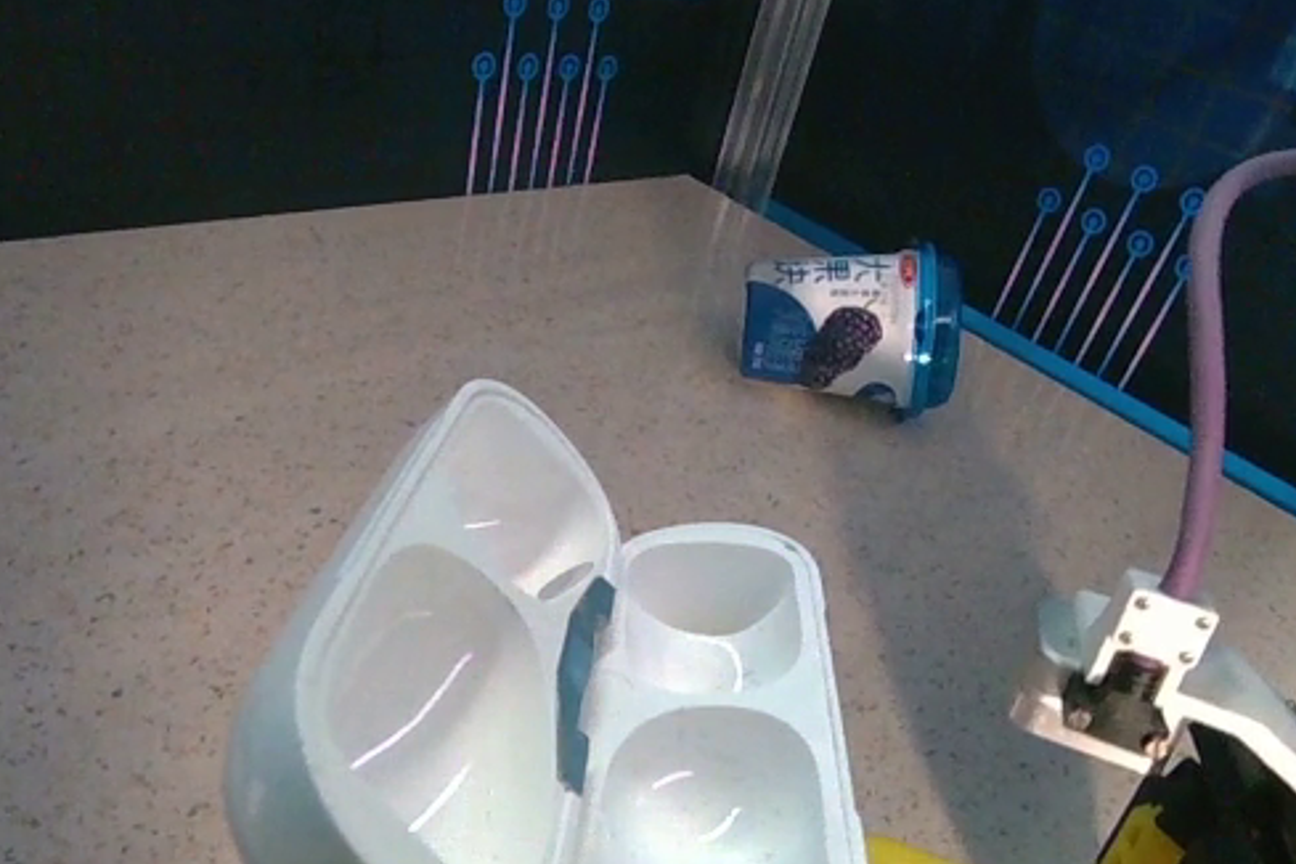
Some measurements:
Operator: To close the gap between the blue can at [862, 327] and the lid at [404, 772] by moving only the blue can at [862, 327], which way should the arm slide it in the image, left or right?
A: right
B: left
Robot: B: left
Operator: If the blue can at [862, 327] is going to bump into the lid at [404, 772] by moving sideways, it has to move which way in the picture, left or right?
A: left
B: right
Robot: A: left
